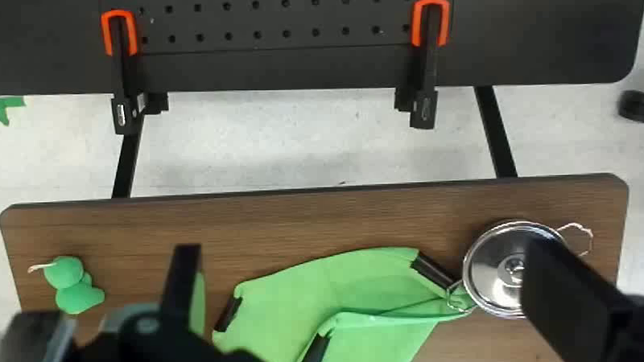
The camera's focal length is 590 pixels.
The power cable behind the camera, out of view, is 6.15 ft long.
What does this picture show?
A brown wood-grain tabletop holds a green cloth, a shiny metal lidded item and a small green object, with dark robot parts in front and a black surface behind.
In this picture, how far from the camera is the black table near [266, 70], in m?
0.526
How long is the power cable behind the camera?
6.15 ft
Which is farther away in this picture, the spot at [249, 125] or the spot at [609, 61]?
spot at [249, 125]
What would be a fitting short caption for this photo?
Green cloth and metal lidded pot on a wooden tabletop
Which is the more faraway one, the spot at [60, 105] or the spot at [125, 17]?
spot at [60, 105]
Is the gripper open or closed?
It can't be told clearly, because the dark parts at the edges are blurry and cut off.
dist the spot at [487, 268] to the black table near [266, 70], in m?
0.278
